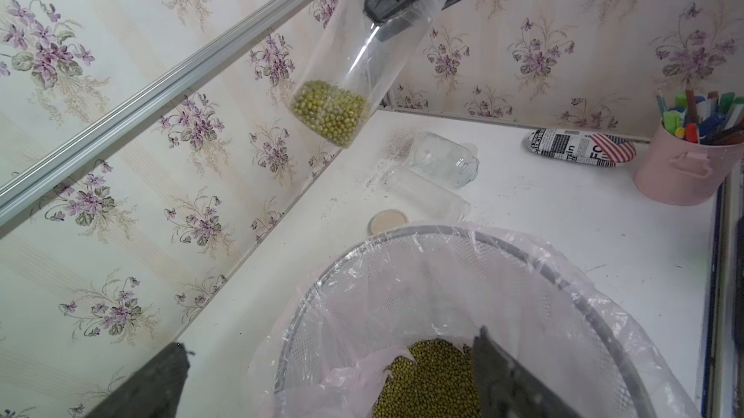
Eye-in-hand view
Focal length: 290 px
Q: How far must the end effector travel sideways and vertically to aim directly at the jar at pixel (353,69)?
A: Right 16 millimeters / up 66 millimeters
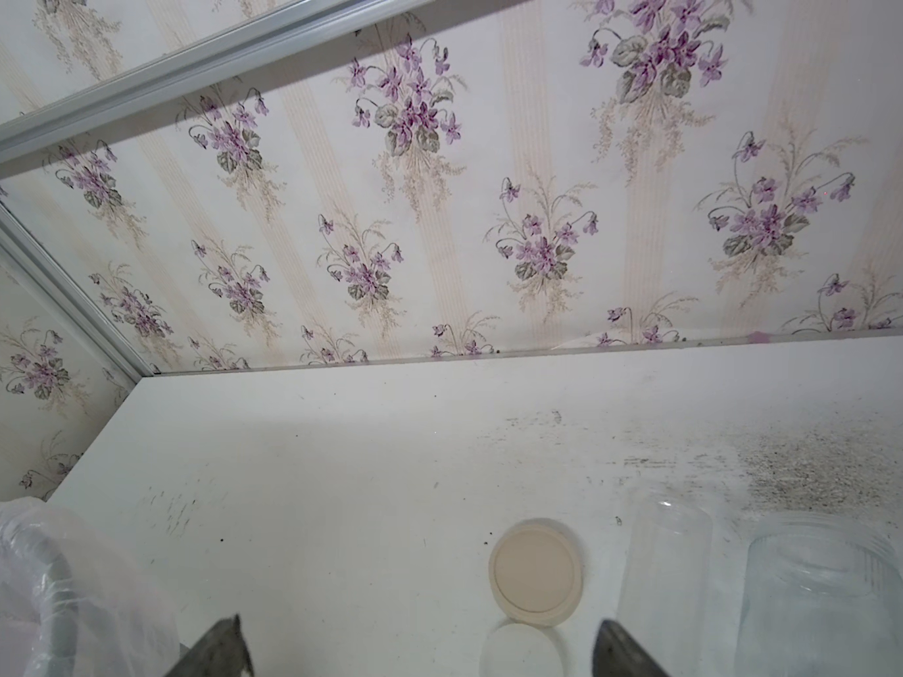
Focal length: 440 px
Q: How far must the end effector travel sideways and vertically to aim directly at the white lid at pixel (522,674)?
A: Right 85 millimeters / down 259 millimeters
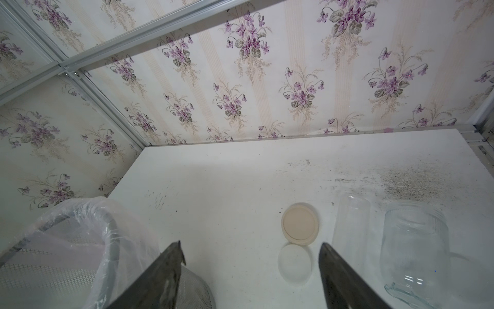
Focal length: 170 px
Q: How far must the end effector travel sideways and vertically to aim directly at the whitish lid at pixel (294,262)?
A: Right 92 millimeters / down 257 millimeters
